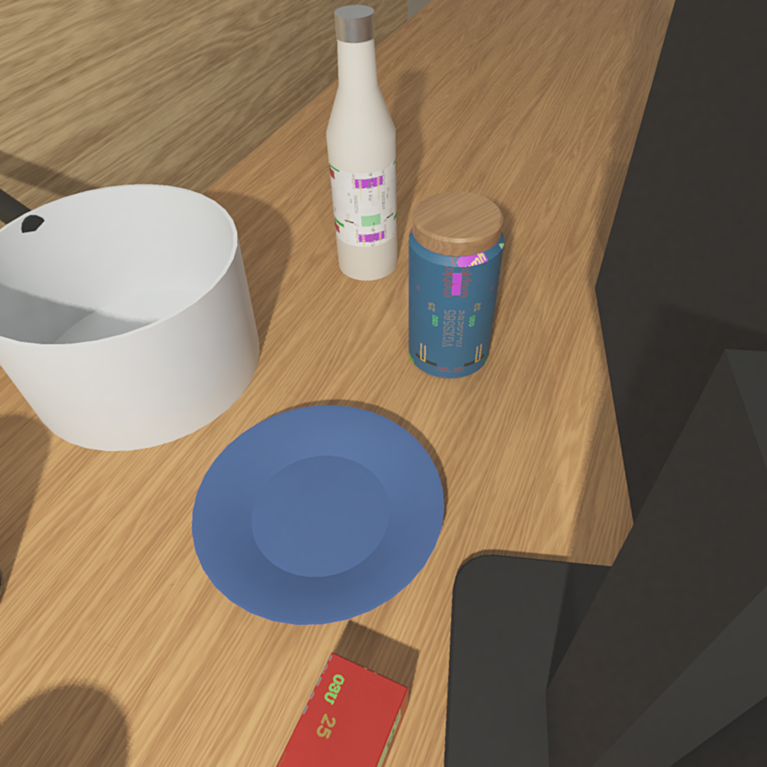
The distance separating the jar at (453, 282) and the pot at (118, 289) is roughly 34 cm.
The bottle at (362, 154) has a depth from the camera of 53 cm.
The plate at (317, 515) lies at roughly 44 cm from the camera.
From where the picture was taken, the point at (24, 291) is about 53 cm away.
